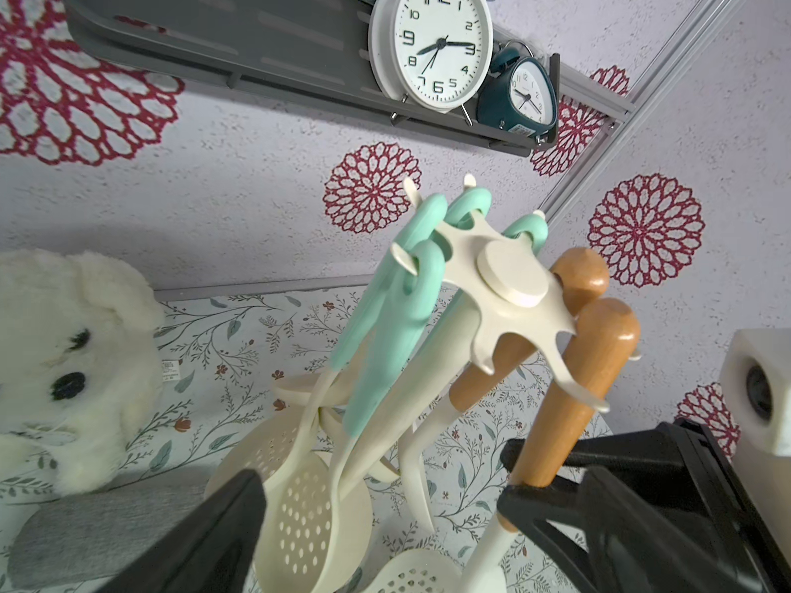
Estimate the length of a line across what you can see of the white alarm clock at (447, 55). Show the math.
Real size ≈ 11.2 cm
Edges: (369, 55), (491, 55)
Size in pixels = 491 − 369 = 122 px
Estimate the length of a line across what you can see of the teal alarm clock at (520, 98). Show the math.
Real size ≈ 9.0 cm
Edges: (509, 132), (534, 59)
Size in pixels = √((534 − 509)² + (132 − 59)²) = 77 px
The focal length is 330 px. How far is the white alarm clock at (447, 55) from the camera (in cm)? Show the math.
Depth = focal length × real size / size in pixels = 330 × 11.2 / 122 = 30.3 cm
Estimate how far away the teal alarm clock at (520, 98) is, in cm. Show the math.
Depth = focal length × real size / size in pixels = 330 × 9.0 / 77 = 38.6 cm
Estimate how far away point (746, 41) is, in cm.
51.6
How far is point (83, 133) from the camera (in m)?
0.321
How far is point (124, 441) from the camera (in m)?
0.345
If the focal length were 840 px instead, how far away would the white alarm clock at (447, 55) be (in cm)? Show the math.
Depth = focal length × real size / size in pixels = 840 × 11.2 / 122 = 77.1 cm
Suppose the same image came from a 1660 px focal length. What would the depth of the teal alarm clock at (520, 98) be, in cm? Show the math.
Depth = focal length × real size / size in pixels = 1660 × 9.0 / 77 = 194.0 cm
